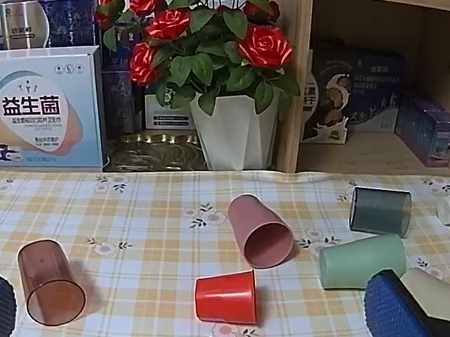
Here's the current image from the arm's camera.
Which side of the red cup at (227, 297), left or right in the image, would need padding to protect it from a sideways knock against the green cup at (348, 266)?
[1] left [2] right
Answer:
[2] right
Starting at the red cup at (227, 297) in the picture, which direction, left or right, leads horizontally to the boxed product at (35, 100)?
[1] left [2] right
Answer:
[1] left
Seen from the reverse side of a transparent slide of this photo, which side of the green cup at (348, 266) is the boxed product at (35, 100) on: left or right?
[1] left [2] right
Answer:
[2] right
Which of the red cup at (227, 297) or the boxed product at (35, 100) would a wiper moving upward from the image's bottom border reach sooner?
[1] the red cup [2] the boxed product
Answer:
[1] the red cup
